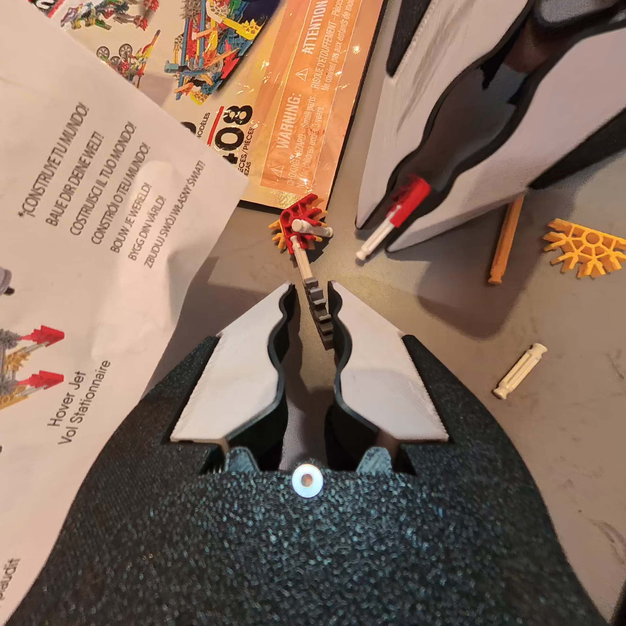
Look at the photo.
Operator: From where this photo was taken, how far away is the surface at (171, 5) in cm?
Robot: 18.7 centimetres.
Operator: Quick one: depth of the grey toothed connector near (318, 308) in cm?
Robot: 14.6 centimetres.
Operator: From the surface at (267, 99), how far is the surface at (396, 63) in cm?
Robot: 10.0 centimetres.
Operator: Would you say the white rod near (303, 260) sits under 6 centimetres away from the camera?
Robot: No.
